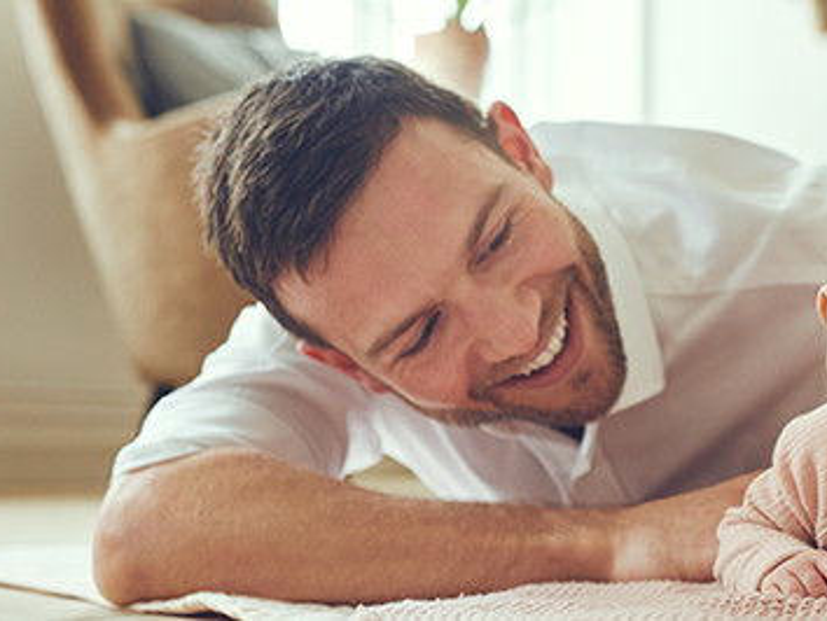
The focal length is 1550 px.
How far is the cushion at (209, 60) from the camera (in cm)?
250.6
